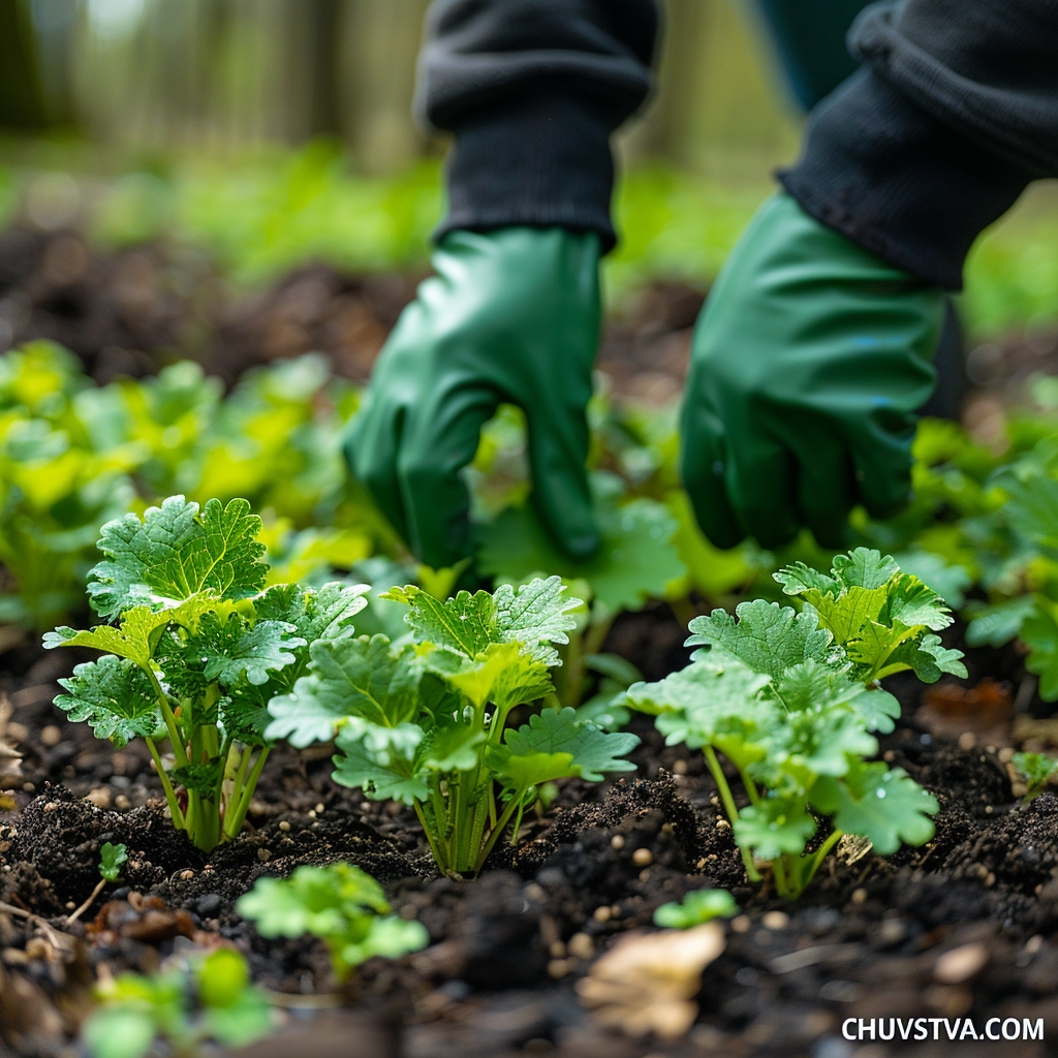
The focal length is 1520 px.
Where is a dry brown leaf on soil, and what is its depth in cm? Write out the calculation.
Position in the image: (652, 979)
Edge pixels: (593, 1015), (723, 938)
Size in the image = sqrt((723 - 593)^2 + (1015 - 938)^2) = 151 px
Real size: about 4.1 cm
Depth = focal length * real size / size in the image = 1520 * 4.1 / 151 = 41.3 cm
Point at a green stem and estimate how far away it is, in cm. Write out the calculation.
Position in the image: (729, 808)
Edge pixels: (707, 746), (755, 880)
Size in the image = sqrt((755 - 707)^2 + (880 - 746)^2) = 142 px
Real size: about 4.5 cm
Depth = focal length * real size / size in the image = 1520 * 4.5 / 142 = 48.2 cm
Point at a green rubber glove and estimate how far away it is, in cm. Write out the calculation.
Position in the image: (805, 382)
Edge pixels: (770, 547), (834, 232)
Size in the image = sqrt((834 - 770)^2 + (547 - 232)^2) = 321 px
Real size: about 14.1 cm
Depth = focal length * real size / size in the image = 1520 * 14.1 / 321 = 66.8 cm
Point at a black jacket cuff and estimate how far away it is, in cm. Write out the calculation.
Position in the image: (899, 180)
Edge pixels: (808, 127), (986, 226)
Size in the image = sqrt((986 - 808)^2 + (226 - 127)^2) = 204 px
Real size: about 8.8 cm
Depth = focal length * real size / size in the image = 1520 * 8.8 / 204 = 65.6 cm
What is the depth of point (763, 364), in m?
0.660
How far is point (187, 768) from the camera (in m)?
0.505
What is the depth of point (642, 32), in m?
0.796
